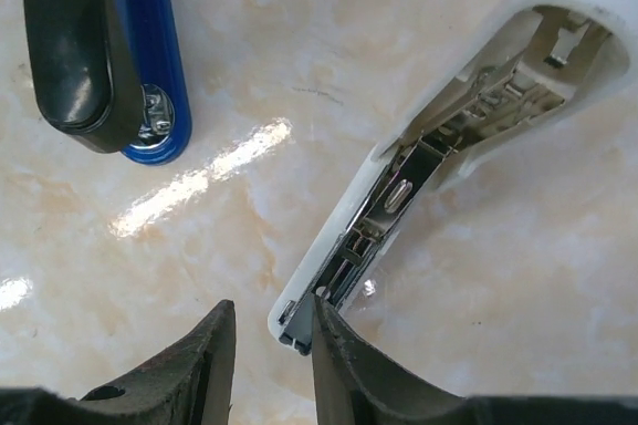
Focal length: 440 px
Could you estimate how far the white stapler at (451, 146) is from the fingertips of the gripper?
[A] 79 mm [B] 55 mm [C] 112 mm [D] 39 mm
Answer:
[A]
